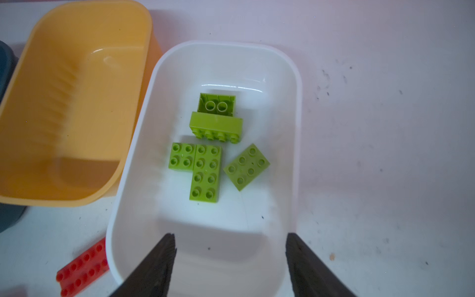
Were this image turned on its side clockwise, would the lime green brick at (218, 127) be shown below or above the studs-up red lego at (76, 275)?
below

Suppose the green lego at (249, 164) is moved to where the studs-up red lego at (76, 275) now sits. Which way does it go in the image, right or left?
left

